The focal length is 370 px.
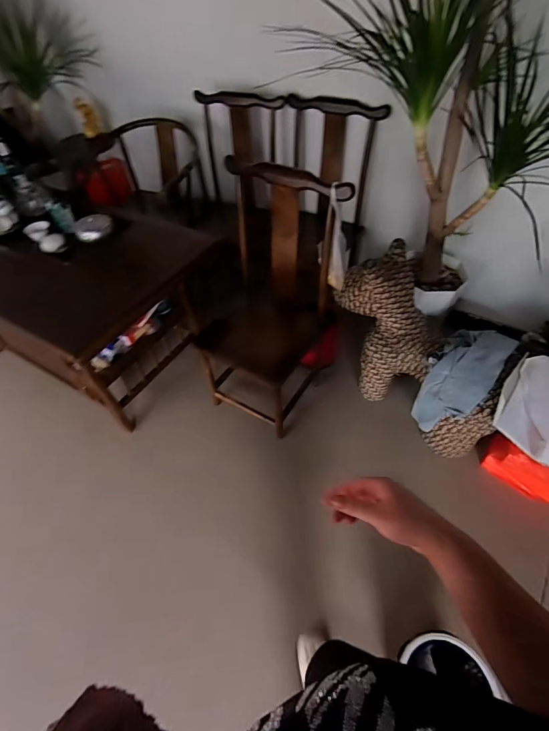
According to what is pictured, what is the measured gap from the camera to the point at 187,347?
6.090ft

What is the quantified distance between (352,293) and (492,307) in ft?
2.474

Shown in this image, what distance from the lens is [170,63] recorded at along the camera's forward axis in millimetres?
2127

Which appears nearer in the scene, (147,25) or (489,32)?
(489,32)

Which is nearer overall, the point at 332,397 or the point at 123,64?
the point at 332,397

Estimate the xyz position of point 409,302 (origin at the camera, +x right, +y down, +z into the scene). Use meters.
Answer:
(0.543, -0.254, 1.496)

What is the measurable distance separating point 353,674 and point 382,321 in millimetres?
1340

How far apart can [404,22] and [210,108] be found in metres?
1.088

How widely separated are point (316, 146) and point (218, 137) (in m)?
0.529

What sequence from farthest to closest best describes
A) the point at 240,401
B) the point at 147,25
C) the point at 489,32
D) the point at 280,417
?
the point at 147,25 > the point at 240,401 > the point at 280,417 > the point at 489,32

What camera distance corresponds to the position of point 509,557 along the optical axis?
1556 mm

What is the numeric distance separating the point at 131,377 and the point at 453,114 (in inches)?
62.22

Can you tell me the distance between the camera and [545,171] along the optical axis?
1223 mm

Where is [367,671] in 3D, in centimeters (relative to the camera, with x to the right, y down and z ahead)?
(7.7, 25.2, 30.6)

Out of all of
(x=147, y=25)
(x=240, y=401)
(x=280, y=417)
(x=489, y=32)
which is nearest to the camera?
(x=489, y=32)

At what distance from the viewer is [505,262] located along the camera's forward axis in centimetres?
155.3

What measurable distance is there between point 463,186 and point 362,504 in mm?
1466

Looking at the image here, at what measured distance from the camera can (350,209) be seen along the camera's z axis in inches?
73.67

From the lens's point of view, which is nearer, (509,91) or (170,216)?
(509,91)

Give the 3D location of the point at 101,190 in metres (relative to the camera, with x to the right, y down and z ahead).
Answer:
(-1.060, -1.073, 2.279)

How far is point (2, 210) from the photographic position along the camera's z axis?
1.604 meters

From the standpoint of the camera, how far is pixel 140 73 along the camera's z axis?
217.7 centimetres

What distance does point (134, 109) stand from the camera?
2.315m
